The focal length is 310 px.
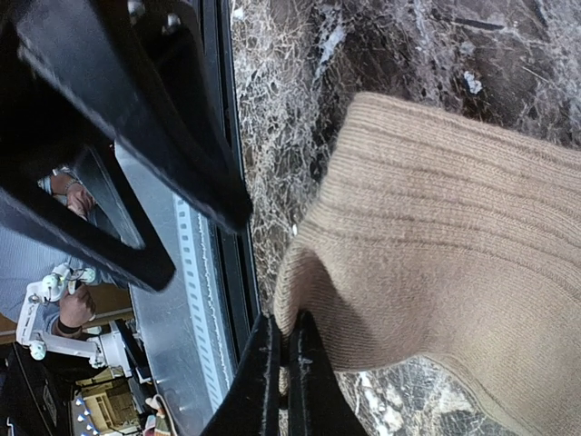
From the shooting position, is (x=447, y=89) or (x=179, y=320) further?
(x=179, y=320)

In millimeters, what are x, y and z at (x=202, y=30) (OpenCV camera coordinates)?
(-64, -154, 218)

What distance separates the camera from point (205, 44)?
0.21 m

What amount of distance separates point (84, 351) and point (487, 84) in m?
1.10

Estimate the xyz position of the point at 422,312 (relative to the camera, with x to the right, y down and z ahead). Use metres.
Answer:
(0.040, 0.026, 0.079)

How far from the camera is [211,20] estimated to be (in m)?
0.20

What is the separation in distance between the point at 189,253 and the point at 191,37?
21.0cm

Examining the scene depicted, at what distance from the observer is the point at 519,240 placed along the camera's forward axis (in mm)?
61

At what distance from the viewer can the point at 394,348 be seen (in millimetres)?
81

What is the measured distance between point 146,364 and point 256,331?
2.357 ft

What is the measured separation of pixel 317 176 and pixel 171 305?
281mm

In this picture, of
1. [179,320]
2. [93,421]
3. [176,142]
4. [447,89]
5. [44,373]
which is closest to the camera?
[176,142]

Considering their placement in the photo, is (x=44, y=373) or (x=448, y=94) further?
(x=44, y=373)

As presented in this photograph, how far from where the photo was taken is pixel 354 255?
0.07 metres

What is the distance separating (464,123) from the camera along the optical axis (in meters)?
0.07

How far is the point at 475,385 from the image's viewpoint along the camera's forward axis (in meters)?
0.07

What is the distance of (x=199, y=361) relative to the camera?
297 millimetres
